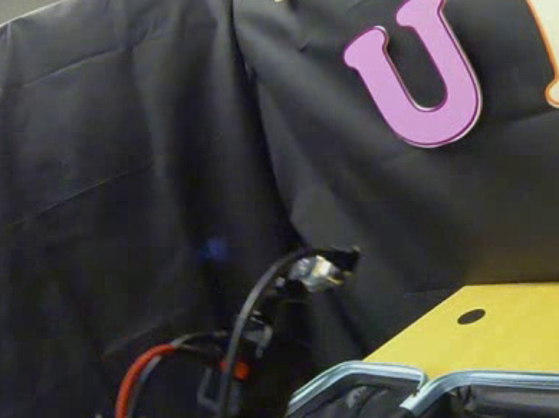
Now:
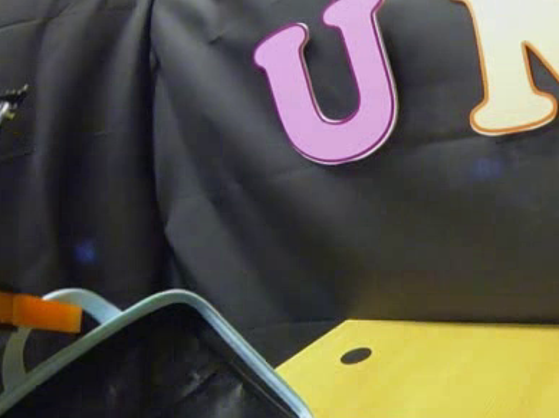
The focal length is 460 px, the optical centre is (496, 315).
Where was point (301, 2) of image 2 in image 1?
[373, 6]
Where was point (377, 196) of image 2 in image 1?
[477, 172]
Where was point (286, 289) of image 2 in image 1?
[406, 263]
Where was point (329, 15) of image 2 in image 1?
[401, 16]
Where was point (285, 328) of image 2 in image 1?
[408, 297]
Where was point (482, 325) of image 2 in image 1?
out of view
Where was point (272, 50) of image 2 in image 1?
[358, 52]
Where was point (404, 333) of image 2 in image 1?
[514, 295]
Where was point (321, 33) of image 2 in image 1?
[398, 33]
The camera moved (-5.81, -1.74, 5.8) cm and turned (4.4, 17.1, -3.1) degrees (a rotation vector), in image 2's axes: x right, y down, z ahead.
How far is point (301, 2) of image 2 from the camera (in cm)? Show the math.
Match in image 1: (373, 6)
Lens distortion: too large to triangulate
Estimated depth ≈ 56.8 cm
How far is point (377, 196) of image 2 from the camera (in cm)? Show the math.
Match in image 1: (477, 172)
Lens distortion: too large to triangulate
Estimated depth ≈ 69.7 cm
